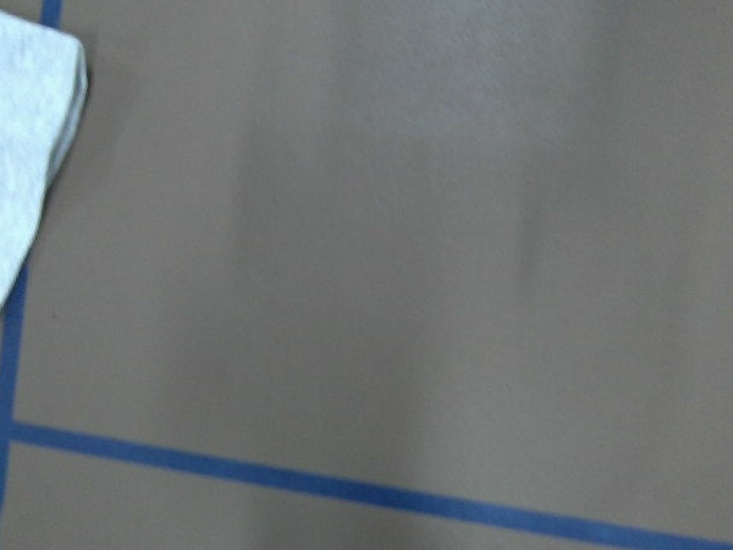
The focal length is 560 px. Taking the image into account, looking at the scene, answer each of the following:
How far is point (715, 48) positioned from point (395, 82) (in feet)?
0.45

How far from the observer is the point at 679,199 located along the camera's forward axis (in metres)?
0.24

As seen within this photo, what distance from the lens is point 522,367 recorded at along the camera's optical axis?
25.0 centimetres

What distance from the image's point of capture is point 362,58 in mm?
253

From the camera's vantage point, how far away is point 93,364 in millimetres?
267

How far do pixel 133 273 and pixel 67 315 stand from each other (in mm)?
39

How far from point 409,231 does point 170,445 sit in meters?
0.15

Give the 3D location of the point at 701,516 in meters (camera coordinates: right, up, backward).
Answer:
(0.146, -0.105, -0.245)

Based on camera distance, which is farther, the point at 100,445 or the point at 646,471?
the point at 100,445

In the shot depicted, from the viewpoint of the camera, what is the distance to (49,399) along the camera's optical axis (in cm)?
27.0

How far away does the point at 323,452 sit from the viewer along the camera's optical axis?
259 millimetres

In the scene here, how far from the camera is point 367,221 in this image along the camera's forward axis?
0.835 feet

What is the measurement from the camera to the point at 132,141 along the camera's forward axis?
0.26 m

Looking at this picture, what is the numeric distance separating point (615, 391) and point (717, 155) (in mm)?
111

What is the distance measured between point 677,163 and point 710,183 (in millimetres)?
16

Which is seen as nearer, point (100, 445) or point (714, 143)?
point (714, 143)

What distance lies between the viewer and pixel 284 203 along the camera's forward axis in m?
0.26

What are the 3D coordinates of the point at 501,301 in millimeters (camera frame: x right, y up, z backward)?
(60, -12, -250)

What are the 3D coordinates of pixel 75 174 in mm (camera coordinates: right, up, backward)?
(-137, 48, -266)

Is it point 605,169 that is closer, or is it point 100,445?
point 605,169

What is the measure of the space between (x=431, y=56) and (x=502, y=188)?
67mm
